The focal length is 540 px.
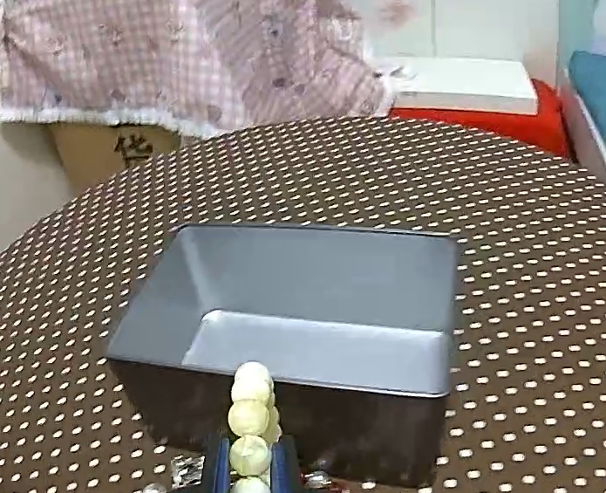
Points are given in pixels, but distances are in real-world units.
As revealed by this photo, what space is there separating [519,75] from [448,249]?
134.9 centimetres

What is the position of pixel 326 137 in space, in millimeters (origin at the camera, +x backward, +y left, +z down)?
(-489, -22, -100)

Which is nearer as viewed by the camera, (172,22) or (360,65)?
(172,22)

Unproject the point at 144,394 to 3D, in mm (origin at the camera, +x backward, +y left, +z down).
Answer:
(-222, 69, 64)

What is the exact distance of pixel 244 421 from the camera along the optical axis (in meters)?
0.121

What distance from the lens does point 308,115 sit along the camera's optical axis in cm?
134.6

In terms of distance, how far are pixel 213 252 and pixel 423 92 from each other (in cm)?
118.1

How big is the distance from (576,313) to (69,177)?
1.209 metres

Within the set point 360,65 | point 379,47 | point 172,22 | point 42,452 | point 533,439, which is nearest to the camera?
point 533,439

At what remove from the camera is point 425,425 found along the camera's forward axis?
18.7cm

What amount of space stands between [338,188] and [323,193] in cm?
1.2

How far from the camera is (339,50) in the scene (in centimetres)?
134.1

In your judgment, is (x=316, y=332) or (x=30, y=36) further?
(x=30, y=36)

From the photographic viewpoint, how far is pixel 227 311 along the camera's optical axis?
315mm

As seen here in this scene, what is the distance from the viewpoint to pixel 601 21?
1.301 metres

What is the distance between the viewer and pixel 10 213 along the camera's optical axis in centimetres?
106.3

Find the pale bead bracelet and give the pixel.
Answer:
(254, 448)

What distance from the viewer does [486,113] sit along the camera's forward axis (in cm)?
128.4

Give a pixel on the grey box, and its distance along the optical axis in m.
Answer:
(299, 317), 0.304 m
